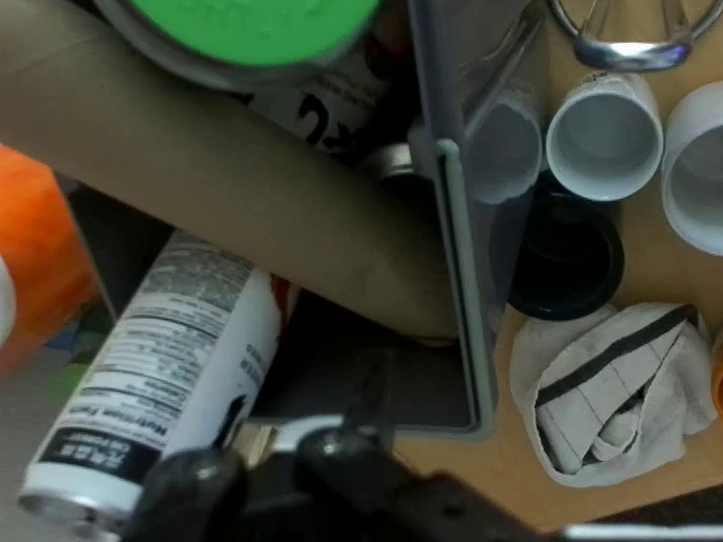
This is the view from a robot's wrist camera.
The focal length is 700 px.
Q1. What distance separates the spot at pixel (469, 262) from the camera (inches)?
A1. 8.9

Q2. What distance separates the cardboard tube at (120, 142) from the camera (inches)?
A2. 8.6

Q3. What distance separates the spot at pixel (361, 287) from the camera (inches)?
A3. 10.8

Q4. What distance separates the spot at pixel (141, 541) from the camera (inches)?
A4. 3.7

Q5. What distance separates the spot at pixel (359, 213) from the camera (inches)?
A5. 10.4

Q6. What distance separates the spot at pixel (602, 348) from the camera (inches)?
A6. 22.4

